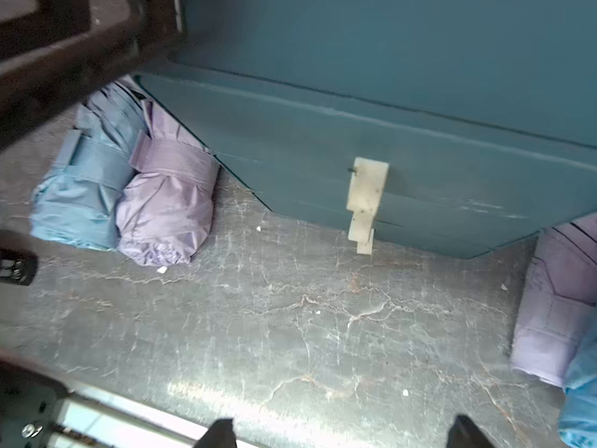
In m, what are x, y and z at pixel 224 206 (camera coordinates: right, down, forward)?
(-0.072, -0.016, 0.368)

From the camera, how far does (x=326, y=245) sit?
1.118 ft

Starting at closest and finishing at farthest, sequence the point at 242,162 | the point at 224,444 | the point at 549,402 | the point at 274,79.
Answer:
the point at 224,444 < the point at 274,79 < the point at 242,162 < the point at 549,402

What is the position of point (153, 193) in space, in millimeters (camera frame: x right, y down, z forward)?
(-120, -23, 318)

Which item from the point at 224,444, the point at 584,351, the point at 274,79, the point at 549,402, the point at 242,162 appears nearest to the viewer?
the point at 224,444

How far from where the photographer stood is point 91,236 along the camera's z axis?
0.311 meters

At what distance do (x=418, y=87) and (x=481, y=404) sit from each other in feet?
0.913

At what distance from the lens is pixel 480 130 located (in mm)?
113

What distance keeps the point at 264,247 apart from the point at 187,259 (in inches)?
2.77

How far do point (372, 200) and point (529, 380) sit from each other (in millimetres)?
257

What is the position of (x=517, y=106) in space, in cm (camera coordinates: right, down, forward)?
(7.5, -3.7, 11.5)

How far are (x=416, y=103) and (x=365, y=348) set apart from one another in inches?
9.55

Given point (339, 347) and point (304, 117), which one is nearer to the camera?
point (304, 117)

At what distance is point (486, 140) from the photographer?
0.111 meters

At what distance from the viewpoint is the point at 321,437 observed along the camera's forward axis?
30.9 cm

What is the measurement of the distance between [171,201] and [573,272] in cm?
33.7

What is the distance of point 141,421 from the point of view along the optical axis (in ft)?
1.129

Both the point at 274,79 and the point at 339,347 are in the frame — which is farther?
the point at 339,347

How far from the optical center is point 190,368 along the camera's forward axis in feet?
1.126

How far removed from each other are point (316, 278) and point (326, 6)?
236 millimetres

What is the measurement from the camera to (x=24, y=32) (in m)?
0.138

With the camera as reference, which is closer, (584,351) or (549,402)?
(584,351)

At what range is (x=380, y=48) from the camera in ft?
0.421
